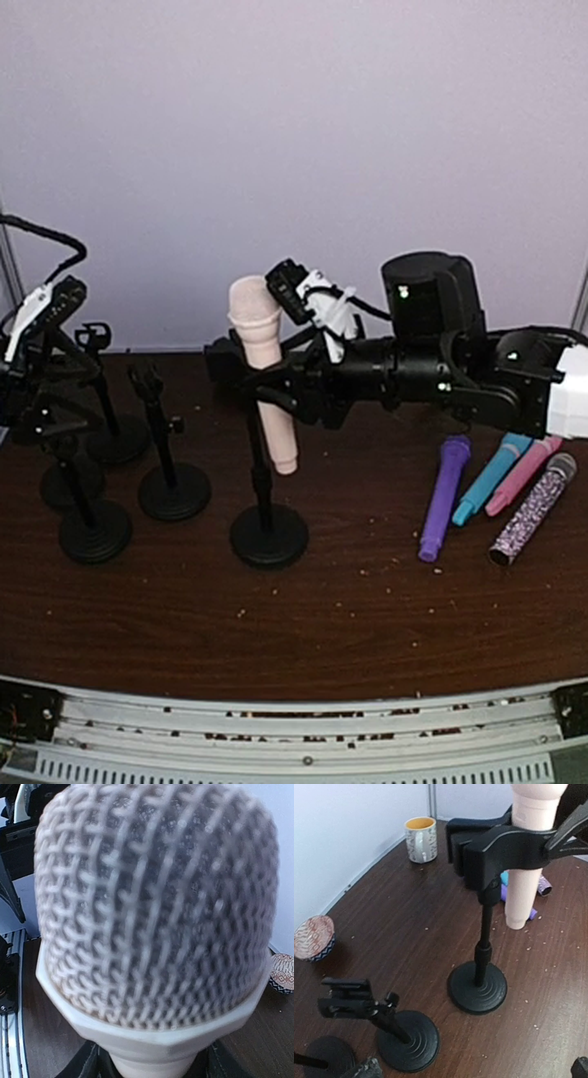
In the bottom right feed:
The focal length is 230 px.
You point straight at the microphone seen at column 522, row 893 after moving 4.0 cm to the right and 5.5 cm up.
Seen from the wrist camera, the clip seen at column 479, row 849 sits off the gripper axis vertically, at 9.2 cm up.
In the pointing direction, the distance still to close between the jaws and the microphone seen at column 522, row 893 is 14.0 cm.
